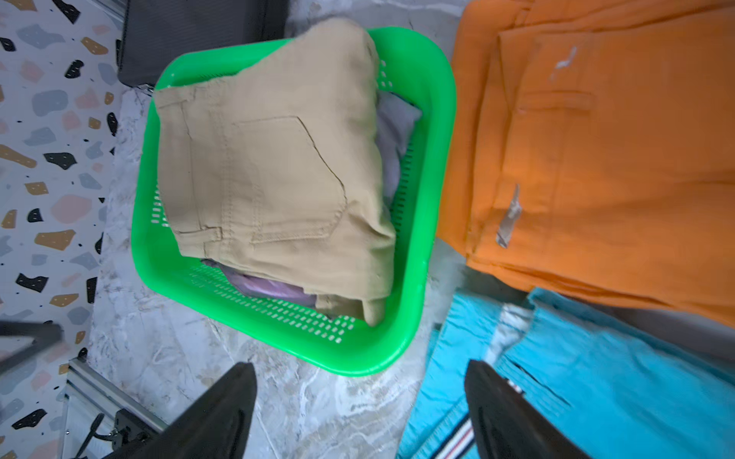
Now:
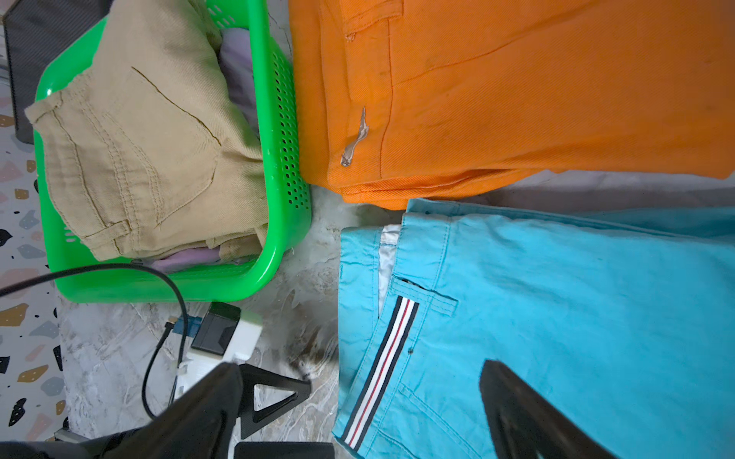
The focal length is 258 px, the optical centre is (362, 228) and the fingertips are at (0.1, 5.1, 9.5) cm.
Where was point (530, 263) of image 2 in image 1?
[666, 400]
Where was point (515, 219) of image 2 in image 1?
[659, 351]
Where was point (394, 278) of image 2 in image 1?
[505, 360]
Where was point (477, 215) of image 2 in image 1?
[617, 333]
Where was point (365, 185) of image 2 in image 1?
[505, 263]
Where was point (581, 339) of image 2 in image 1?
out of view
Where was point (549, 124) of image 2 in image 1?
out of view
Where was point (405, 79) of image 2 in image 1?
[577, 176]
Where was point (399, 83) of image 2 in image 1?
[568, 177]
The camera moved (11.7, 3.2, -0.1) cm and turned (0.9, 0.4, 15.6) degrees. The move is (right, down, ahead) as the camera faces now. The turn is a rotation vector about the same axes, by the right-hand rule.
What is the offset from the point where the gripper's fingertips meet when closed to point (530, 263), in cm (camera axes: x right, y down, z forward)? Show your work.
Match in image 1: (666, 400)
Lens distortion: small
Without the rotation = (666, 400) rotated by (-0.9, -0.4, -15.6) degrees = (700, 316)
Disparity in x = 700 − 530 = 170 px
Pixels from centre = 700 − 362 = 338 px
Depth = (focal length × move right − pixels from centre × move ahead) ÷ disparity = (258 × 11.7 − 338 × (-0.1)) ÷ 170 = (3018.6 − (-33.8)) ÷ 170 = 3052.4 ÷ 170 = 18.0 cm
Right of the camera = (x − centre x) × depth ÷ focal length = (530 − 362) × 18.0 ÷ 258 = 11.7 cm
Down from the camera = (y − centre y) × depth ÷ focal length = (263 − 228) × 18.0 ÷ 258 = 2.4 cm
Offset = (right, down, depth) − fingertips = (11.7, 2.4, 18.0) − (0.1, 5.1, 9.5) = (11.6, -2.7, 8.5) cm
If I closed now, would that point be between the fingertips? no
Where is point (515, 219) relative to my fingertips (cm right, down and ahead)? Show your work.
Match in image 1: (659, 351)
Lens distortion: small
Without the rotation = (659, 351) rotated by (-0.9, -0.4, -15.6) degrees = (679, 271)
Disparity in x = 679 − 515 = 164 px
Pixels from centre = 679 − 362 = 317 px
Depth = (focal length × move right − pixels from centre × move ahead) ÷ disparity = (258 × 11.7 − 317 × (-0.1)) ÷ 164 = (3018.6 − (-31.7)) ÷ 164 = 3050.3 ÷ 164 = 18.6 cm
Right of the camera = (x − centre x) × depth ÷ focal length = (515 − 362) × 18.6 ÷ 258 = 11.0 cm
Down from the camera = (y − centre y) × depth ÷ focal length = (219 − 228) × 18.6 ÷ 258 = -0.6 cm
Offset = (right, down, depth) − fingertips = (11.0, -0.6, 18.6) − (0.1, 5.1, 9.5) = (10.9, -5.7, 9.1) cm
If I closed now, would that point be between the fingertips? no
